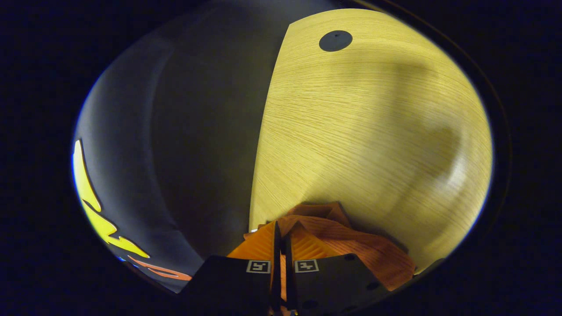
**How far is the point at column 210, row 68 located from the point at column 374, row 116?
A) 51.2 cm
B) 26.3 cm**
B

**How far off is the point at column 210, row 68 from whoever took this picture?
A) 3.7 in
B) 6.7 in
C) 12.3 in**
B

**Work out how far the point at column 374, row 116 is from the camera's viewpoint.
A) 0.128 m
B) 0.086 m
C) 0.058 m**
A

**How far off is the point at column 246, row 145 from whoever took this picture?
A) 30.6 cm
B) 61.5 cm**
A

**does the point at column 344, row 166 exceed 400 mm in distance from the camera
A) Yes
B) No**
B

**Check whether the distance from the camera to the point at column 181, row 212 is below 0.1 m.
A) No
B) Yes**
A

